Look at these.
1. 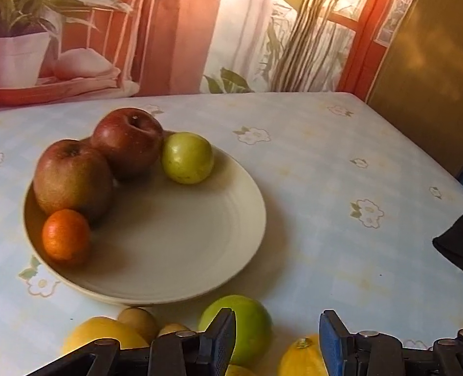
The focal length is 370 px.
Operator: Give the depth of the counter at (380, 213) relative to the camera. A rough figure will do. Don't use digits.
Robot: thirty-seven centimetres
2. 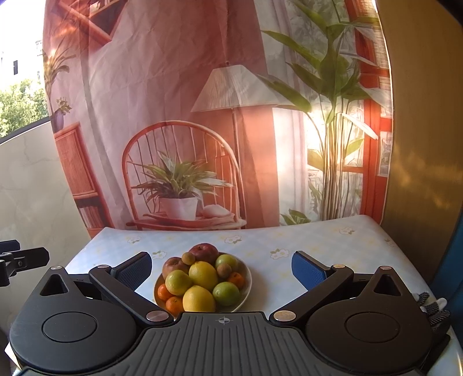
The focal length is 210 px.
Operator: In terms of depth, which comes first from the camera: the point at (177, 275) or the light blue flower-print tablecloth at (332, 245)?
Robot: the point at (177, 275)
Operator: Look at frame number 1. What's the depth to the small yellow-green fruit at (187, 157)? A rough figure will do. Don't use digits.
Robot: thirty-one centimetres
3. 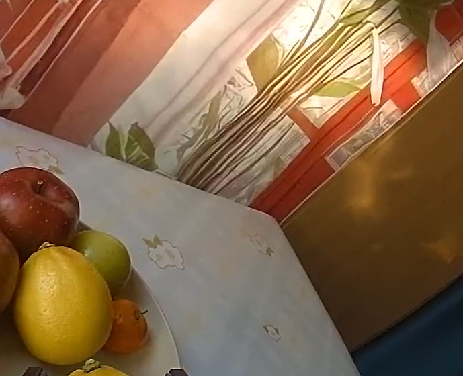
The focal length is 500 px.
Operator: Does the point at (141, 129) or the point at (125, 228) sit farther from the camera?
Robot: the point at (141, 129)
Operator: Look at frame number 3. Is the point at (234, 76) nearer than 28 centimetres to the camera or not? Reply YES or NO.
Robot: NO
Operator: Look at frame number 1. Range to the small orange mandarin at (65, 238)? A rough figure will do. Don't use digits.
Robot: twenty-two centimetres
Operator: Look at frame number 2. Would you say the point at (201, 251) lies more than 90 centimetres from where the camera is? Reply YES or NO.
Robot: NO
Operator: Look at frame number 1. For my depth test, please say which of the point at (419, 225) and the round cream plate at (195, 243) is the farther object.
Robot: the point at (419, 225)
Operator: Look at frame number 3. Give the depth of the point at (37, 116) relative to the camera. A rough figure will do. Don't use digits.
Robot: fifty-four centimetres
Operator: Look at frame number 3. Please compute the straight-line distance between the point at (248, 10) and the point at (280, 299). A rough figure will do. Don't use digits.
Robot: thirty-three centimetres
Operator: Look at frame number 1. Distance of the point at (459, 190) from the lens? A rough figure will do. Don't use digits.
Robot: forty-six centimetres
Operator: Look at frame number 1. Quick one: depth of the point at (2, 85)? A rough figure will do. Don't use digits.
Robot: forty-five centimetres
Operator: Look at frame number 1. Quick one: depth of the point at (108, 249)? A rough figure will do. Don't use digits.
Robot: twenty-six centimetres
